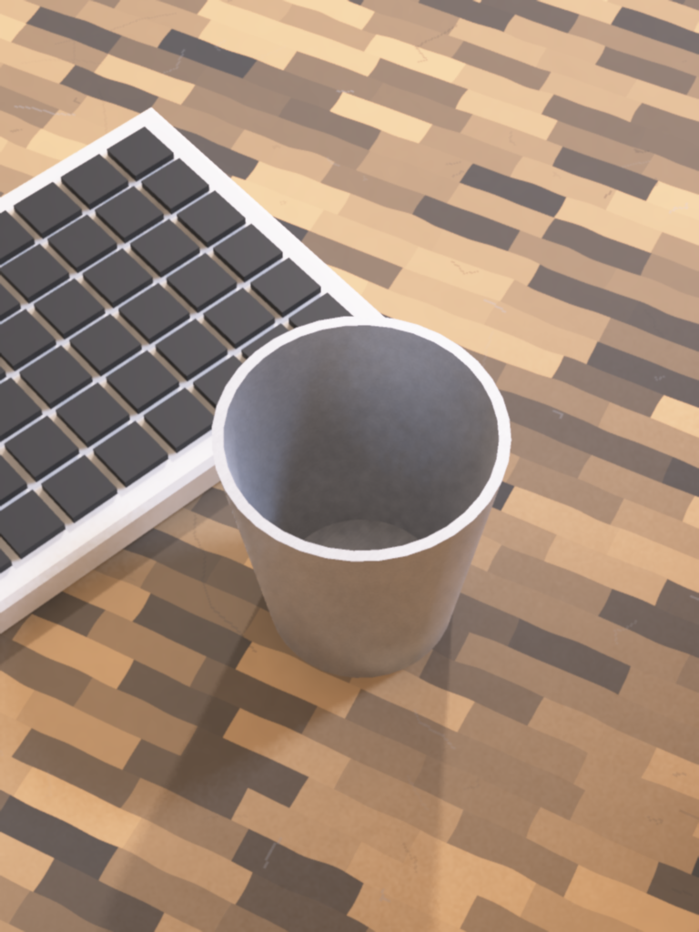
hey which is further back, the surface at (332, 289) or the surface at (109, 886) The surface at (332, 289) is further.
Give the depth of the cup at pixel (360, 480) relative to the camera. It's about 577 mm away.
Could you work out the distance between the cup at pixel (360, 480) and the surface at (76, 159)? It's about 164 mm.
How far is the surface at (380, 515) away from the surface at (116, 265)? Around 122 mm.
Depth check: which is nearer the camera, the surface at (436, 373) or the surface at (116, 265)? Looks like the surface at (436, 373).
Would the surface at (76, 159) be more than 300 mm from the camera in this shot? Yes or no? Yes.
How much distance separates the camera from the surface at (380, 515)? It's 588 mm away.
